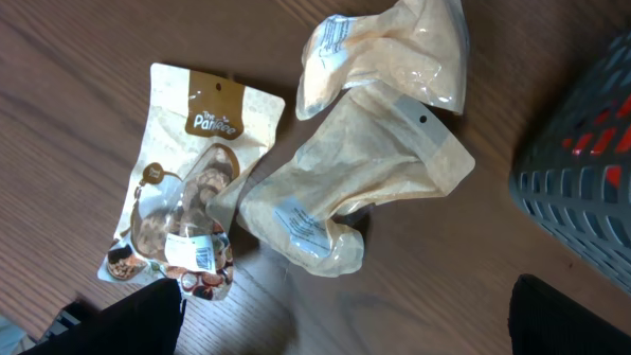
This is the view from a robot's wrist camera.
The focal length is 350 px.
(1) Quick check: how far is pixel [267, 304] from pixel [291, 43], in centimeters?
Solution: It's about 28.5 cm.
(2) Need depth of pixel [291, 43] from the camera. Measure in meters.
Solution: 0.372 m or so.
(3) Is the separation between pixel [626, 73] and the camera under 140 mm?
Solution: no
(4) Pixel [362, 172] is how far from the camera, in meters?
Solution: 0.329 m or so.
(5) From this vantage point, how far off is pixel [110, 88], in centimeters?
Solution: Around 37.4 cm.
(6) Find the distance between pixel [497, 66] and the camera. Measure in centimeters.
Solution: The camera is 37.2 cm from pixel [497, 66].
